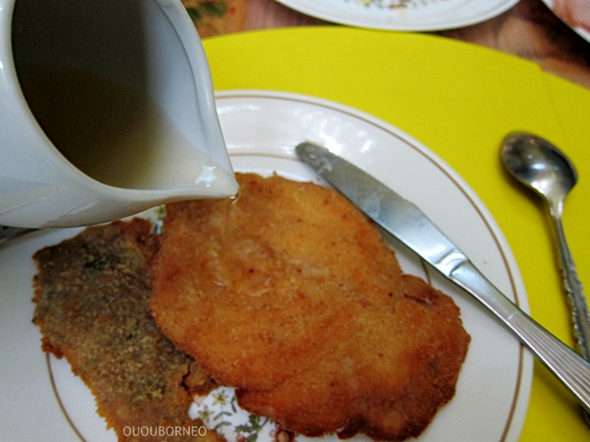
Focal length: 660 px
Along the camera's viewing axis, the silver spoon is 321 millimetres out.
